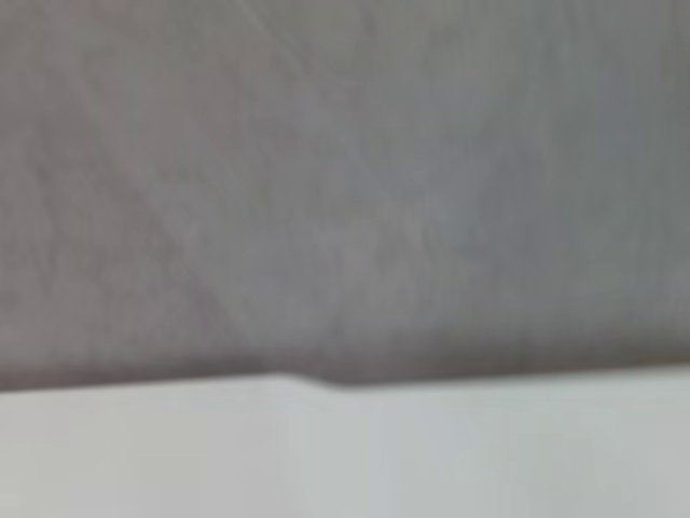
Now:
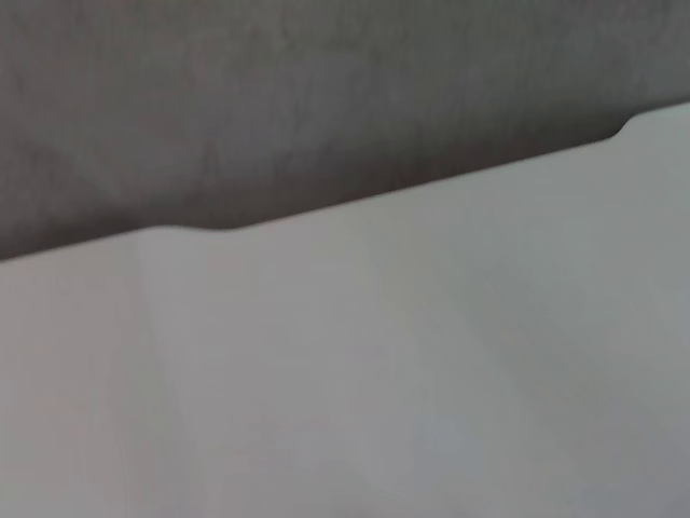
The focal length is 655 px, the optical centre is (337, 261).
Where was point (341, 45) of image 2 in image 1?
[477, 233]
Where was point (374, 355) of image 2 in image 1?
out of view
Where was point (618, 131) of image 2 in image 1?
out of view
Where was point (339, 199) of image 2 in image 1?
[449, 365]
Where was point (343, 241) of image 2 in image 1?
[456, 406]
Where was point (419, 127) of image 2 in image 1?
[534, 312]
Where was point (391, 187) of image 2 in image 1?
[499, 362]
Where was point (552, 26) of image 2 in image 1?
[666, 242]
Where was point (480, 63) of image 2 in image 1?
[597, 264]
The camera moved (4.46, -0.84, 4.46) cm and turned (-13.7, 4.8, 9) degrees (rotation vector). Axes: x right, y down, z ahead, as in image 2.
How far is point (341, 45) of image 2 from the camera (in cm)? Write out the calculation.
Same point in image 1: (477, 233)
Lens distortion: small
Without the rotation = (477, 233) rotated by (13.7, -4.8, -9) degrees = (406, 55)
Disparity in x = 406 - 341 = 65 px
Pixels from centre = 406 - 337 = 69 px
Depth = (focal length * move right - pixels from centre * move ahead) / disparity = (655 * 4.46 - 69 * 4.46) / 65 = (2921.3 - 307.74) / 65 = 2613.56 / 65 = 40.2 cm
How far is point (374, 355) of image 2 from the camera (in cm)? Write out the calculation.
Same point in image 1: out of view, so can't triangulate
Depth: about 34.5 cm
